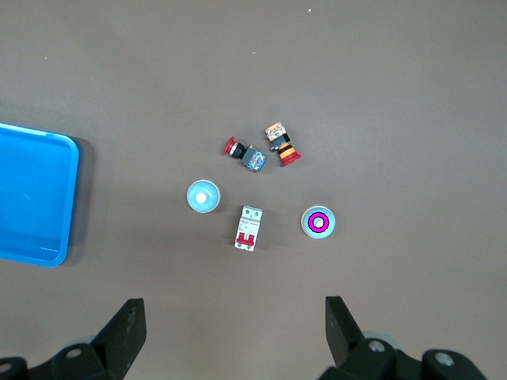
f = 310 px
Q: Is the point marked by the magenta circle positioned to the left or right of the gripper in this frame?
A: Right.
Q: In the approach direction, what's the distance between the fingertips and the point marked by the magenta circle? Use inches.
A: Roughly 15.5 inches.
